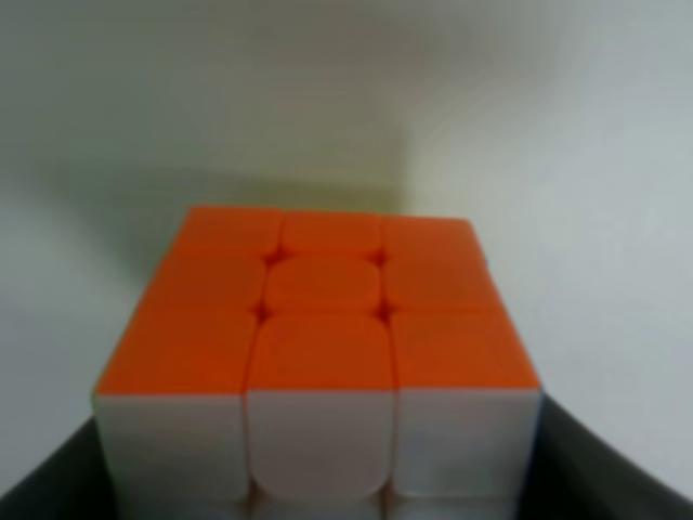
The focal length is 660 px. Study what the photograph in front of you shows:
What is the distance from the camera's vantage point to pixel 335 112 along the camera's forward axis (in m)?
0.14

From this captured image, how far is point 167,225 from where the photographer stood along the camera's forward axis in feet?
0.51

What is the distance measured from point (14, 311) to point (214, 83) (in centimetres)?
7.9

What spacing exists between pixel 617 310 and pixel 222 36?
113 millimetres

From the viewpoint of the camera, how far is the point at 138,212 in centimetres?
15.5

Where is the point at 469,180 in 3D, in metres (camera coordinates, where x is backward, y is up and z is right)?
(-0.151, 0.021, 0.026)

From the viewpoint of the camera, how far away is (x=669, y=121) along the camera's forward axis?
144mm

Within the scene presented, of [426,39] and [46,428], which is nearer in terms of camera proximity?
[426,39]

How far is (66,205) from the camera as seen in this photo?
15.4cm

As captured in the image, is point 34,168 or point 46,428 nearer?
point 34,168

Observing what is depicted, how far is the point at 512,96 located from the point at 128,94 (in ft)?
0.27

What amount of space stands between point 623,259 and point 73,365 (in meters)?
0.14

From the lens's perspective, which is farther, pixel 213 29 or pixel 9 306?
pixel 9 306

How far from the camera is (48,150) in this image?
14.8cm

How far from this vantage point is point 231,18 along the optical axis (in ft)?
0.44

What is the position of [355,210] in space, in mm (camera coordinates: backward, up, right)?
(-154, 15, 1)

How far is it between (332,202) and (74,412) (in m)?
0.09

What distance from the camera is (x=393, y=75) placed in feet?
0.46

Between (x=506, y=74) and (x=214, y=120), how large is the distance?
63mm

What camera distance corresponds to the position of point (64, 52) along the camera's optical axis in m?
0.14

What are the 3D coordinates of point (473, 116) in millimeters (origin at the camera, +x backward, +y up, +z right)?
(-144, 34, 26)
